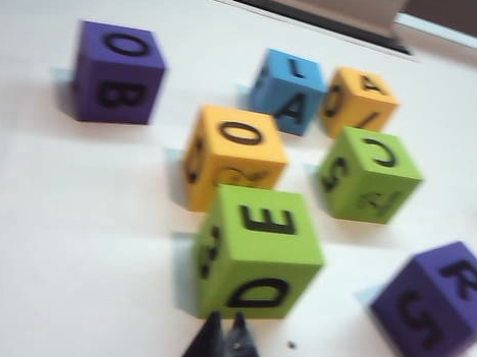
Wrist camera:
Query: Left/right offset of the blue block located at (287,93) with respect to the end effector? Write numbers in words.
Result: twenty-one millimetres right
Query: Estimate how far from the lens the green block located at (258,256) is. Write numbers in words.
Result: two hundred eighteen millimetres
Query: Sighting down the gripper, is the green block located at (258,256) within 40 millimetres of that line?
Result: no
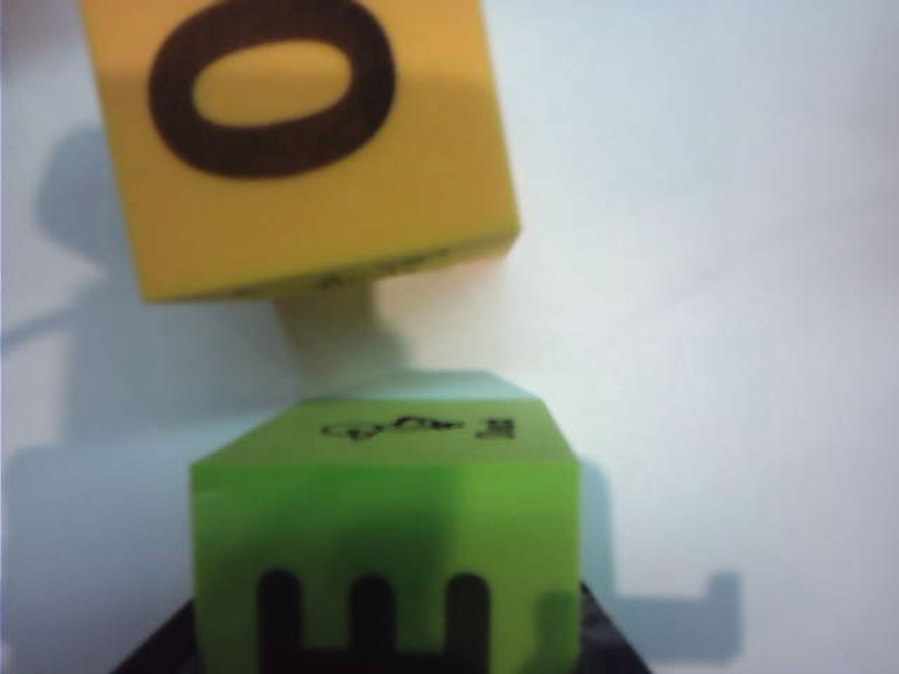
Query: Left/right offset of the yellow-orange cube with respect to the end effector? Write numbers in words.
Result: eleven millimetres left
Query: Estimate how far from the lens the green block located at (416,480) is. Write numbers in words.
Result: eighty millimetres
